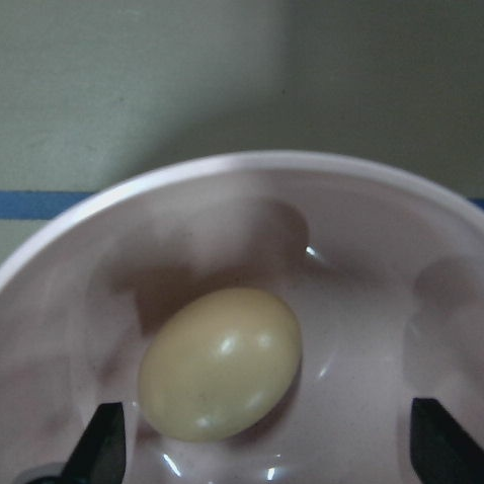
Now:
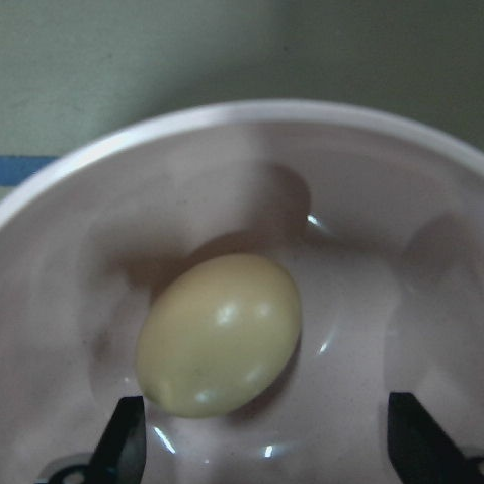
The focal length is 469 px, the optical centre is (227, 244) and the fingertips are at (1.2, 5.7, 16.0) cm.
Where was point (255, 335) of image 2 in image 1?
[256, 363]
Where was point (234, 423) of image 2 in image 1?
[237, 447]
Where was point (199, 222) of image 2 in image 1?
[201, 254]
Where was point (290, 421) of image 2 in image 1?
[291, 445]
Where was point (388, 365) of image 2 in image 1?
[388, 389]
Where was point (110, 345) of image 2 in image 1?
[118, 371]
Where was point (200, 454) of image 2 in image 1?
[205, 477]
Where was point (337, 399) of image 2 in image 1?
[338, 423]
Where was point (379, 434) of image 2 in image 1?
[379, 458]
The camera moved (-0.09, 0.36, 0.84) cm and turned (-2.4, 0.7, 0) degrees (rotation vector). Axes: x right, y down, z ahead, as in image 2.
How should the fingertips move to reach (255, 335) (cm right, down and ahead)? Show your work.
In image 1: (256, 363)
Lens distortion: small
Without the rotation = (256, 363) rotated by (2.4, -0.7, 0) degrees = (250, 342)
Parallax in y = 342 − 335 = 7 px, too small to triangulate
Estimated depth ≈ 13.2 cm
Right of the camera = (x − centre x) × depth ÷ focal length = (255 − 227) × 13.2 ÷ 469 = 0.8 cm
Down from the camera = (y − centre y) × depth ÷ focal length = (335 − 244) × 13.2 ÷ 469 = 2.6 cm
From the fingertips = (right, down, depth) − fingertips = (0.8, 2.6, 13.2) − (1.2, 5.7, 16.0) = (-0.4, -3.1, -2.8) cm
Between the fingers? no
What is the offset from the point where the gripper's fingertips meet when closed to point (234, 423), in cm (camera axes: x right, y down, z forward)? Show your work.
In image 1: (237, 447)
Lens distortion: small
Without the rotation = (237, 447) rotated by (2.4, -0.7, 0) degrees = (231, 424)
Parallax in x = 231 − 234 = -3 px, too small to triangulate
Estimated depth ≈ 17.2 cm
Right of the camera = (x − centre x) × depth ÷ focal length = (234 − 227) × 17.2 ÷ 469 = 0.3 cm
Down from the camera = (y − centre y) × depth ÷ focal length = (423 − 244) × 17.2 ÷ 469 = 6.6 cm
From the fingertips = (right, down, depth) − fingertips = (0.3, 6.6, 17.2) − (1.2, 5.7, 16.0) = (-0.9, 0.9, 1.2) cm
Between the fingers? maybe
